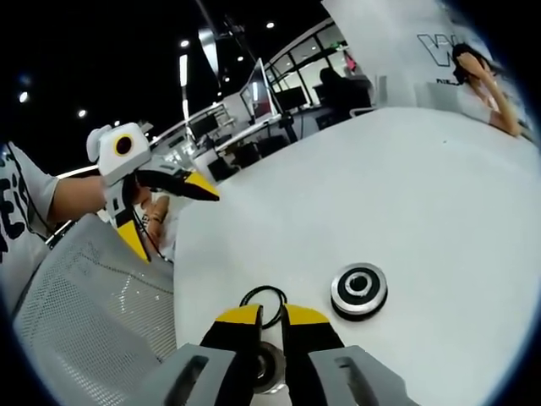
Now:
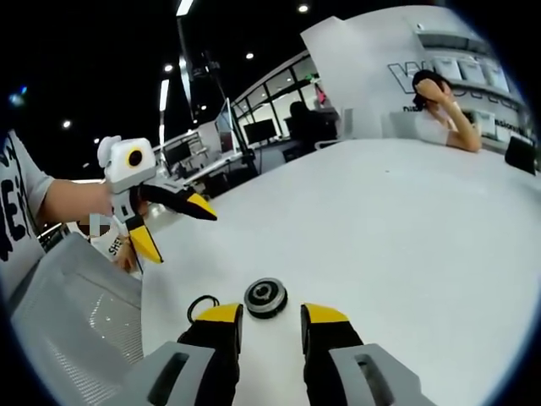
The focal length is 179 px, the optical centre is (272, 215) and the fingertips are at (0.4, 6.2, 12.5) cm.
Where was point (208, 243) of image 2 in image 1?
[237, 219]
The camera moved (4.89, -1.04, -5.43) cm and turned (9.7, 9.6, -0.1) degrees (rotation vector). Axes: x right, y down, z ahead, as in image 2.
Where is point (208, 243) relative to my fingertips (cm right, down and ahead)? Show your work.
Match in image 1: (237, 219)
Lens distortion: too large to triangulate
Depth ~ 33.3 cm
Right of the camera ~ -12.5 cm
Down from the camera ~ 5.4 cm
From the fingertips = (right, down, depth) - fingertips = (-12.5, 5.4, 33.3) - (0.4, 6.2, 12.5) = (-12.9, -0.8, 20.8) cm
If I closed now, would that point be between the fingertips? no
